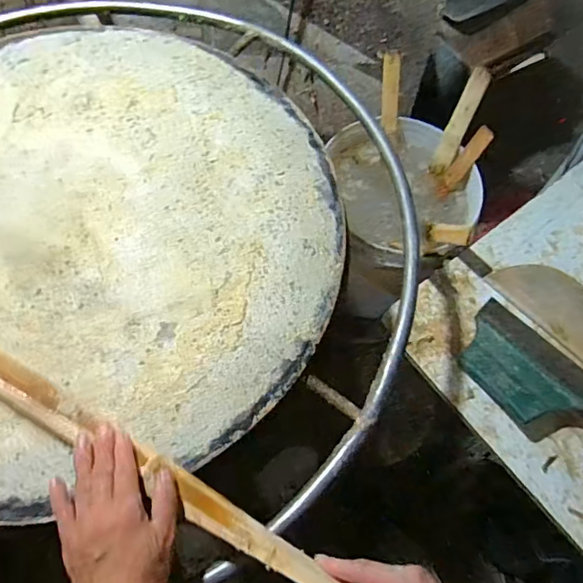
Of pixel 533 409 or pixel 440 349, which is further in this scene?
pixel 440 349

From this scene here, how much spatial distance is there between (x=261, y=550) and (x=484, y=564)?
3.222 ft

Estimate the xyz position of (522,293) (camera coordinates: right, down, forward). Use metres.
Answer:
(0.361, 0.005, 0.791)

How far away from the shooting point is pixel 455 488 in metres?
1.23

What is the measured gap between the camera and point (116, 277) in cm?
56.6

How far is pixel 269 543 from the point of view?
1.493 feet

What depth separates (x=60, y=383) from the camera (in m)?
0.51

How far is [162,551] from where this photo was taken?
0.42m

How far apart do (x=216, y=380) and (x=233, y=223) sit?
189 mm

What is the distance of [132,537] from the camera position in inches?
16.29

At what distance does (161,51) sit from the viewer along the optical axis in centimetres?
71.5

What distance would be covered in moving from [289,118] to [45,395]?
0.45m

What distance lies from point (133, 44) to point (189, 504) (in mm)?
616

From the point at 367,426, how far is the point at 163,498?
214 mm

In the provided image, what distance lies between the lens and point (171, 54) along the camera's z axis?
0.71 m

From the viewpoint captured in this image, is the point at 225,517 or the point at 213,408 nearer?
the point at 225,517

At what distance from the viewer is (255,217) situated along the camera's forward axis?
60.7 centimetres

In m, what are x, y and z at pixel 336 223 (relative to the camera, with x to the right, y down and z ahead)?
(0.054, -0.081, 0.611)

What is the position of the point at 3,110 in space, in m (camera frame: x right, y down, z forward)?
(-0.371, -0.233, 0.655)

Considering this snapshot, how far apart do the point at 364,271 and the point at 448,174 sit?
0.816 ft

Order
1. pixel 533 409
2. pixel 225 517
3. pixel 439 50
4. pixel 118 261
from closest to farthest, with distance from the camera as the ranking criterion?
pixel 225 517, pixel 118 261, pixel 533 409, pixel 439 50

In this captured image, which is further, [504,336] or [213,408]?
[504,336]

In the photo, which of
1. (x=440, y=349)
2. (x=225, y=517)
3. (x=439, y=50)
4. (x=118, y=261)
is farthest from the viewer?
(x=439, y=50)
